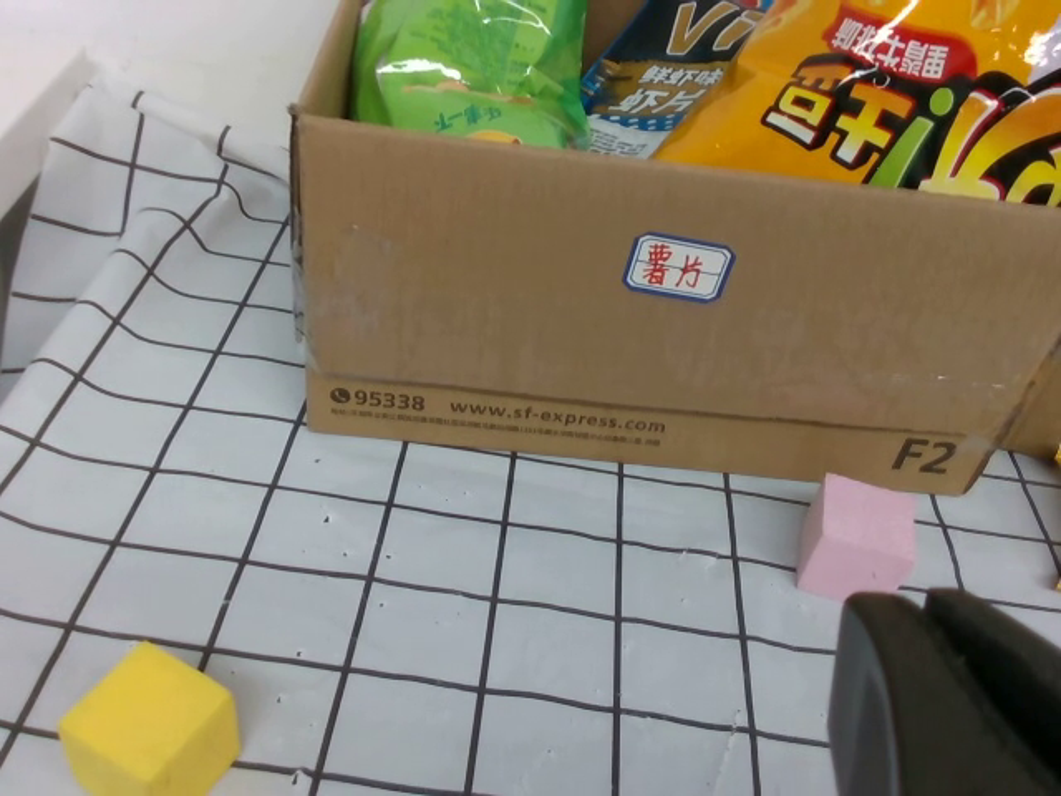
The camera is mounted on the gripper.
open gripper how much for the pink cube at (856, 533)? 1.8 inches
